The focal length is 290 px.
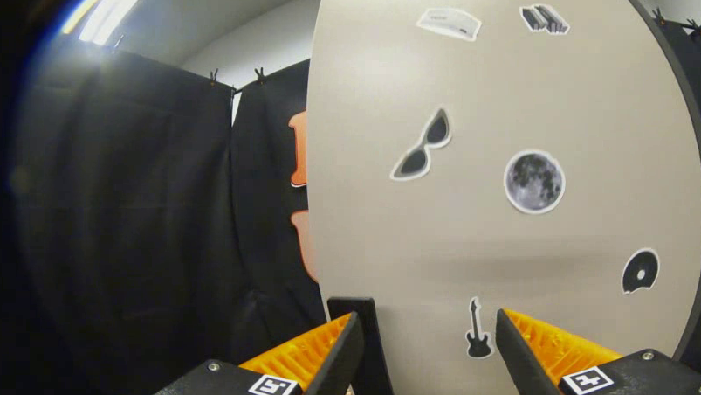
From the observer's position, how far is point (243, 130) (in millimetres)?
964

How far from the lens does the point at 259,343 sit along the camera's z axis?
82.6 centimetres

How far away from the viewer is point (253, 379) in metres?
0.076

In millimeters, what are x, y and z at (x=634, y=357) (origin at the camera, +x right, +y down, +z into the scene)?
(89, 66, 44)

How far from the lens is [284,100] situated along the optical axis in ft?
2.959

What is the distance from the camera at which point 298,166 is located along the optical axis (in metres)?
0.854

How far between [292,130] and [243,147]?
0.713 ft

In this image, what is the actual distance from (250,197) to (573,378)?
0.956 m

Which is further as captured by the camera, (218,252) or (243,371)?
(218,252)

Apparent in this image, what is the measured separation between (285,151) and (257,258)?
39.7 centimetres

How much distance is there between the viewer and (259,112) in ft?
3.146

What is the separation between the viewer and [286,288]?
893mm

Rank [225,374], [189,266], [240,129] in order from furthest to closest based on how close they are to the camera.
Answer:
[240,129] → [189,266] → [225,374]

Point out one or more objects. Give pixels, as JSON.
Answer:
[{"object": "shoe cabinet door", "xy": [507, 220]}, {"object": "dark handle", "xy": [368, 357]}, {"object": "guitar sticker", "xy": [477, 330]}]

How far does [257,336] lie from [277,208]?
499 mm

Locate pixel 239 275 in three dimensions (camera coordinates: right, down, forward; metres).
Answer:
(-0.388, 0.289, 0.883)

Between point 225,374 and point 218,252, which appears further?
point 218,252

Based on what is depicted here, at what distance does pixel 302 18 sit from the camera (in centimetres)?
162.7
